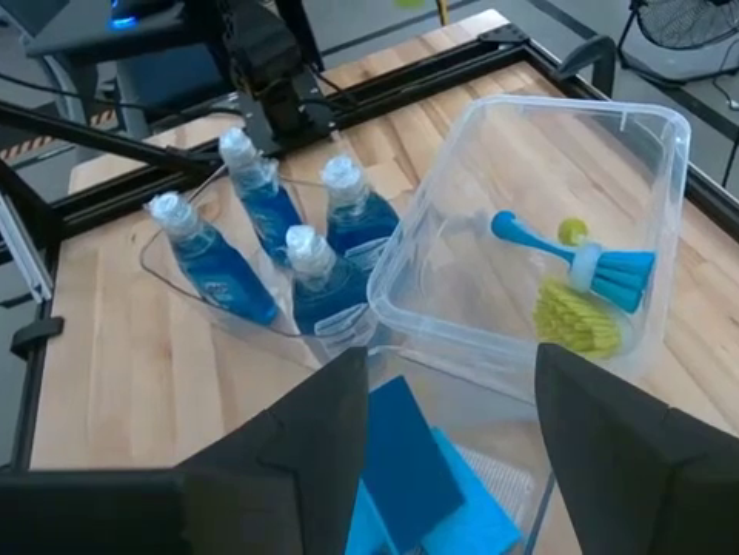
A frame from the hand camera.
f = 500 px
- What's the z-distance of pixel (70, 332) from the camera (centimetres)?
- 61.6 cm
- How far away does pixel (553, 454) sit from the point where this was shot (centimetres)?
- 9.2 cm
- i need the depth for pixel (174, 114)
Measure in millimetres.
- 1587 mm
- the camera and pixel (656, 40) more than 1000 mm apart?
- yes
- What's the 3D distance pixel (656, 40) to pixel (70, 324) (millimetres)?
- 2214 mm
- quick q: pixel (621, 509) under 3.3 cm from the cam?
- no
